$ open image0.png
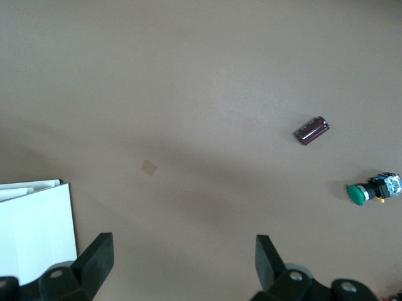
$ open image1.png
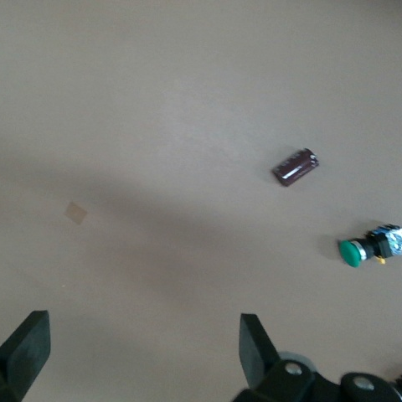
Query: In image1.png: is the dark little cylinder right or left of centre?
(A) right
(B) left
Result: (A) right
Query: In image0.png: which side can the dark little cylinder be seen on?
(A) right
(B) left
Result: (A) right
